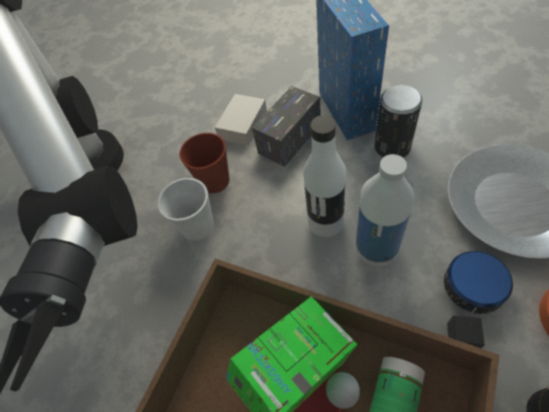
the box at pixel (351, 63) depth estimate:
62.7 cm
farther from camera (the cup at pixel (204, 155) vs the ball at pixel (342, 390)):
the cup
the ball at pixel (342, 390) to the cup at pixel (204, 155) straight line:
45.8 cm
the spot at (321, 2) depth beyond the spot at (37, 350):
27.1 cm
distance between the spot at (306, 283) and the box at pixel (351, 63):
34.9 cm
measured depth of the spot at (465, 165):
68.8 cm
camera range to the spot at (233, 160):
78.1 cm
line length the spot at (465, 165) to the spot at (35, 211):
64.9 cm
